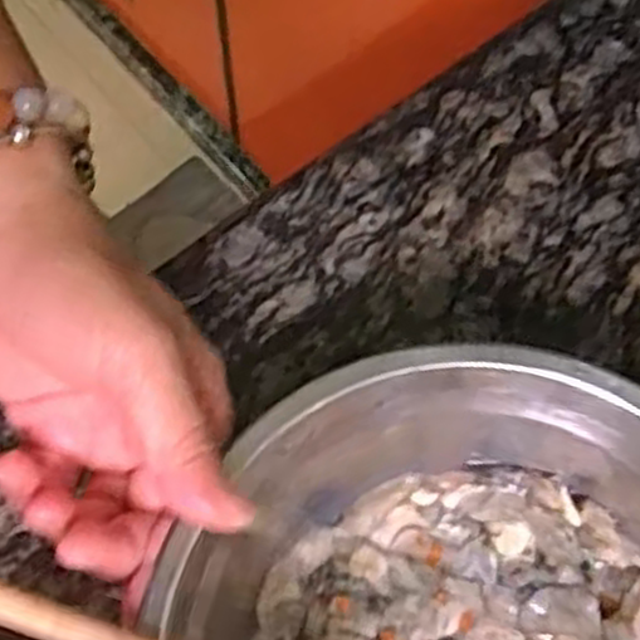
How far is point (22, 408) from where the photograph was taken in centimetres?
30.7

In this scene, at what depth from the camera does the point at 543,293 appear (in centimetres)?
37.3

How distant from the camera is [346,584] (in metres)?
0.309

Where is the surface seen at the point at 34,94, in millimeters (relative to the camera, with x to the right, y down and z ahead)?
(-81, -64, 268)

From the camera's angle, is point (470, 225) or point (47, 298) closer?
point (47, 298)

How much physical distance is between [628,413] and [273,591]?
0.128 m

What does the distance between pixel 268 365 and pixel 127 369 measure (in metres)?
0.111

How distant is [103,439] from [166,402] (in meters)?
0.059

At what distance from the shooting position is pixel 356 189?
391mm

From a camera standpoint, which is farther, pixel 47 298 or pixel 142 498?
pixel 142 498

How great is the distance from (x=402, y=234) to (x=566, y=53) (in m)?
0.118

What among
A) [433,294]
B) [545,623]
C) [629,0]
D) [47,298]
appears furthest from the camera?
[629,0]

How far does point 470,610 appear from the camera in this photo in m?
0.296

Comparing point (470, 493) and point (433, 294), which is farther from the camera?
point (433, 294)

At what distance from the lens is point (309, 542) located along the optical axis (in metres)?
0.320

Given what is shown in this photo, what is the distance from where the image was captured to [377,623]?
11.73 inches

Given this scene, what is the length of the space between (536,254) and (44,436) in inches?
7.93

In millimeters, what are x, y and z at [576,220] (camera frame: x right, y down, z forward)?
(106, -41, 387)

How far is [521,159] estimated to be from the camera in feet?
1.297

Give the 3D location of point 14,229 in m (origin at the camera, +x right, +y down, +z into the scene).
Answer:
(-0.084, -0.025, 0.263)

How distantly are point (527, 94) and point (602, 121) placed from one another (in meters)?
0.035

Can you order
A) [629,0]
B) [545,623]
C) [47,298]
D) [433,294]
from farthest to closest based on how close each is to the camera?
[629,0], [433,294], [545,623], [47,298]

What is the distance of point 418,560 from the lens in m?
0.308
